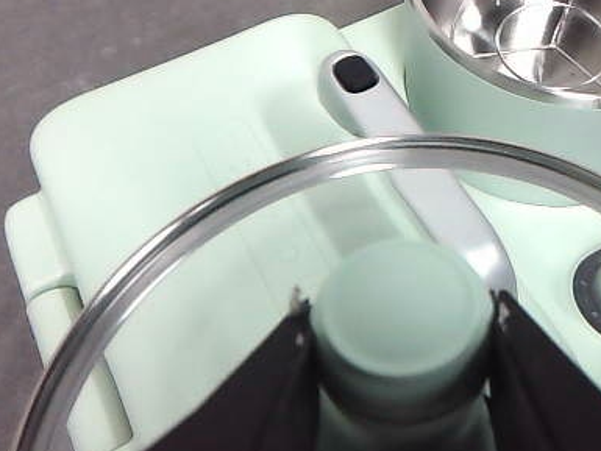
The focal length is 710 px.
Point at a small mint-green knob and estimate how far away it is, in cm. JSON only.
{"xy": [403, 309], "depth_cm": 11.1}
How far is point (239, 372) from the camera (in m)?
0.09
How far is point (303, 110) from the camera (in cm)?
35.0
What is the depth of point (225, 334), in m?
0.29
